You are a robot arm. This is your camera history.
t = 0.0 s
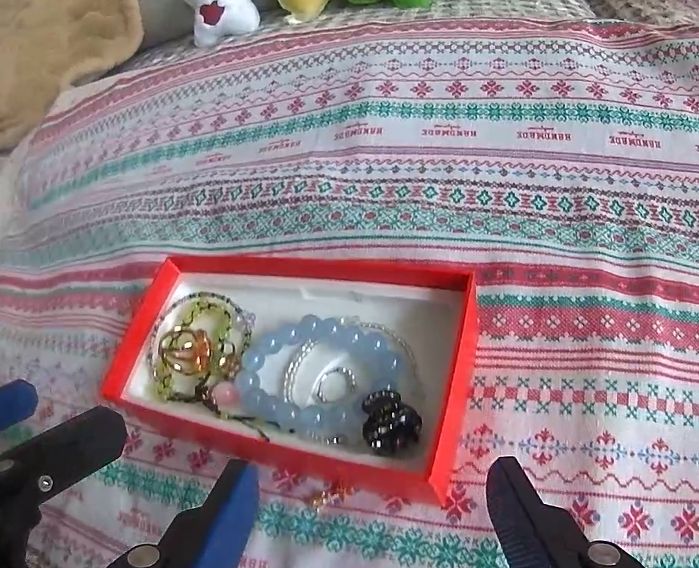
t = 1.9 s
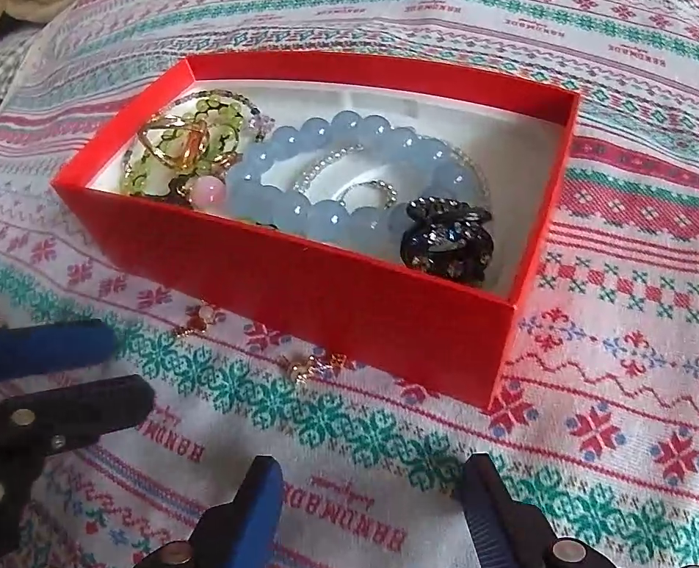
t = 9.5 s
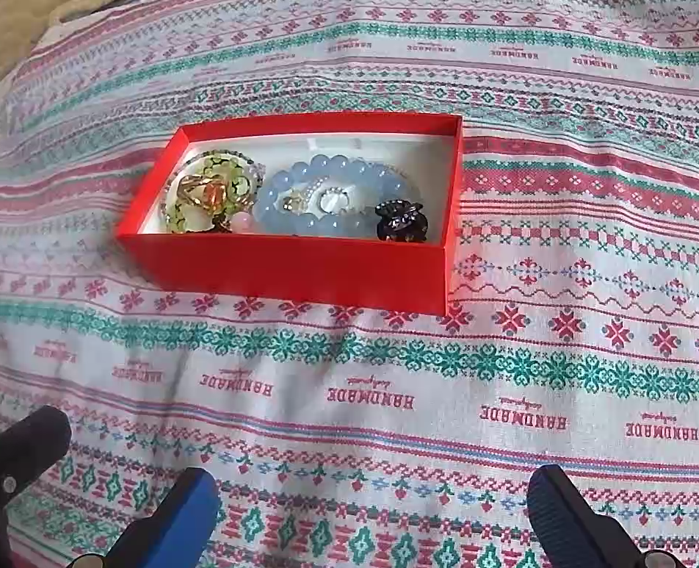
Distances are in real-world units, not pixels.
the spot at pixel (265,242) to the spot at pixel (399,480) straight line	5 in
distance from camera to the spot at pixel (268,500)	7 in
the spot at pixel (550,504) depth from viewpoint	3 in
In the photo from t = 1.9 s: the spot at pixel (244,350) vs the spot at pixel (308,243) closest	the spot at pixel (308,243)
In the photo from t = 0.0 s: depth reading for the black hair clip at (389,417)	7 in
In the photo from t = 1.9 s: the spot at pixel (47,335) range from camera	5 in
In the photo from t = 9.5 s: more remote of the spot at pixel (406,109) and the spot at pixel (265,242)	the spot at pixel (406,109)
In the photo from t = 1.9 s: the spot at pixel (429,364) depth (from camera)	5 in
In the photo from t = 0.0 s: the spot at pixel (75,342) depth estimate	12 in
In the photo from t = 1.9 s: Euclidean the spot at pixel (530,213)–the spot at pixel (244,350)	4 in
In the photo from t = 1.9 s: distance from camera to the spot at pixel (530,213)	5 in
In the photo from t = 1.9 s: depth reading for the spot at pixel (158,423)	6 in
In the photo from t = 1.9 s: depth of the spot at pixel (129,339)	6 in
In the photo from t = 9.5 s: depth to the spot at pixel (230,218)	9 in
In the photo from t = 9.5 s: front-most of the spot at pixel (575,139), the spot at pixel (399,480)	the spot at pixel (399,480)
